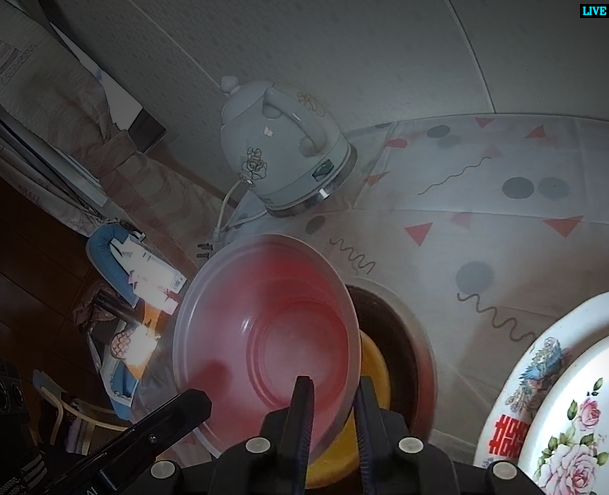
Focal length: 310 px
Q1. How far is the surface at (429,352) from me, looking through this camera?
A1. 145 mm.

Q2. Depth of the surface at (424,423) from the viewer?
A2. 123 mm.

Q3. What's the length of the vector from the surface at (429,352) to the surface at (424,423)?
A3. 38 mm.

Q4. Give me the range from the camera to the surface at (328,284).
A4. 137 mm.

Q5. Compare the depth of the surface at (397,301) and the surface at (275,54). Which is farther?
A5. The surface at (275,54).

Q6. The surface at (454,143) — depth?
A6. 318 mm.

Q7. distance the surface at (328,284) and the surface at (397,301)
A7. 60 mm.

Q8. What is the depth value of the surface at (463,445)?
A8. 140 mm.

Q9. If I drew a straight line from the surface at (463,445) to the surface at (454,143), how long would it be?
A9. 309 mm.

